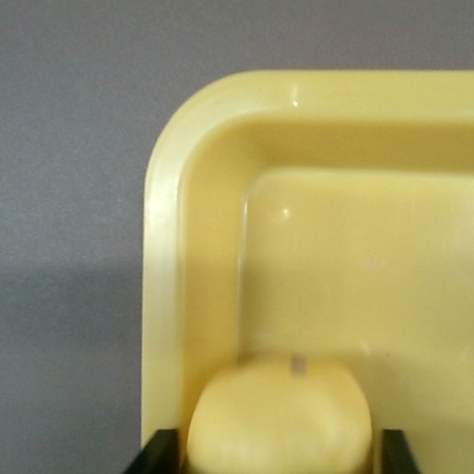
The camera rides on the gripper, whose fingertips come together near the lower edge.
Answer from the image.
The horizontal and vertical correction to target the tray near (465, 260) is 6.6 cm right and 7.2 cm up.
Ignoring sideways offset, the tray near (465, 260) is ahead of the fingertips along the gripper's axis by 1.3 cm.
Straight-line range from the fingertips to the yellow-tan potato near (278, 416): 3.3 cm.
